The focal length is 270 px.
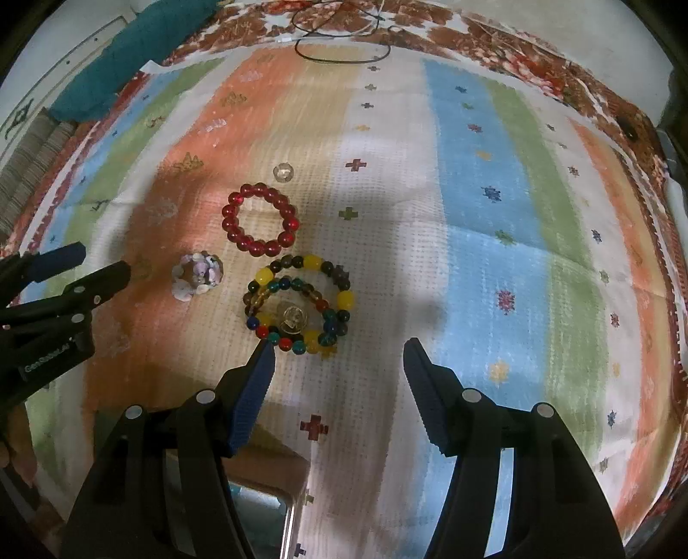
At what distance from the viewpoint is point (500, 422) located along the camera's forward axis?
6.2cm

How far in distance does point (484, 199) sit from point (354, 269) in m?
0.151

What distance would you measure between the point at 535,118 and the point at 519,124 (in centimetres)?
7.6

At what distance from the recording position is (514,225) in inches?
8.50

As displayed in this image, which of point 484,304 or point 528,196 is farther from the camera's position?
point 528,196

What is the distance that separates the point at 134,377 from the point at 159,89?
1.776ft

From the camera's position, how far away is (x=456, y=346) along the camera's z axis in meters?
0.180

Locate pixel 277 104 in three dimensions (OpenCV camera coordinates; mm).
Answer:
(-84, -226, 276)

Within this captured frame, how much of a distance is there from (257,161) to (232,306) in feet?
0.494

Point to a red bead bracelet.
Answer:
[234,227]

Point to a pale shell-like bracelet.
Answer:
(198,275)

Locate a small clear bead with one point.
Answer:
[283, 171]

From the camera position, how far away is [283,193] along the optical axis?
0.741 ft

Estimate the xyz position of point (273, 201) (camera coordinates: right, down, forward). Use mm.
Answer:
(-61, -71, 222)

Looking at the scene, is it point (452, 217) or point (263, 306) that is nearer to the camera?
point (263, 306)

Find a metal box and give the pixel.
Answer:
[292, 520]

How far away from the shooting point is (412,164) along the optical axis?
0.239 metres

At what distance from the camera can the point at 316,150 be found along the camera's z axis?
0.245 meters

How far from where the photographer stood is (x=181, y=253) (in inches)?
8.04

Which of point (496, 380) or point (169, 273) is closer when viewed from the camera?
point (496, 380)

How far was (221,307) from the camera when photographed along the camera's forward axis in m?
0.191
